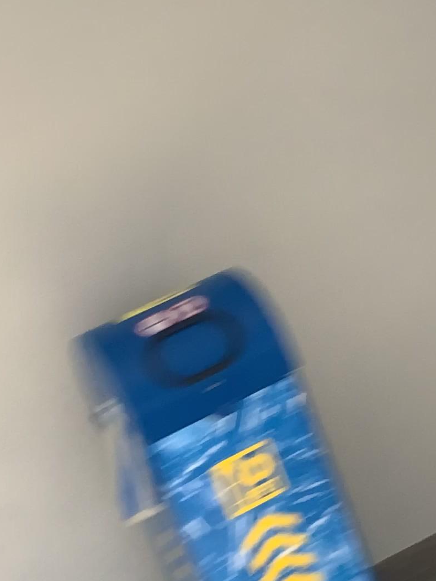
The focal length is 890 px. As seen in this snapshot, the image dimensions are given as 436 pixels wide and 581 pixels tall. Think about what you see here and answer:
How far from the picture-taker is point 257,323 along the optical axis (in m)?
1.91

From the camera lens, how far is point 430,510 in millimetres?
2606

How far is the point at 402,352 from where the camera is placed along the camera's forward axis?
2.56 m

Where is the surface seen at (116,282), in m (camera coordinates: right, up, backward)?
(-0.26, 0.02, -2.28)

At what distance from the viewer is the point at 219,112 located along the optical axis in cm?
235

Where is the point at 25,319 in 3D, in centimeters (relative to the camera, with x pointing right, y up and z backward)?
(-48, -7, -221)

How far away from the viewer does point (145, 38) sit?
2280 millimetres

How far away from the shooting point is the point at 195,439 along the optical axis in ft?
5.99

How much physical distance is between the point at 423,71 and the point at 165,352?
121cm

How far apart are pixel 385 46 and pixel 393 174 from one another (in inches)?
13.4

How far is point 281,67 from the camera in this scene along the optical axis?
7.88 ft

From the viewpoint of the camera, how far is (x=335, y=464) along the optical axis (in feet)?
8.21

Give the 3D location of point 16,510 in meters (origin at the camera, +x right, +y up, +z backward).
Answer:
(-0.52, -0.56, -2.22)

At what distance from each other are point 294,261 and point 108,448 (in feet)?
2.34

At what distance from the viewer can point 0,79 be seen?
2.17 meters
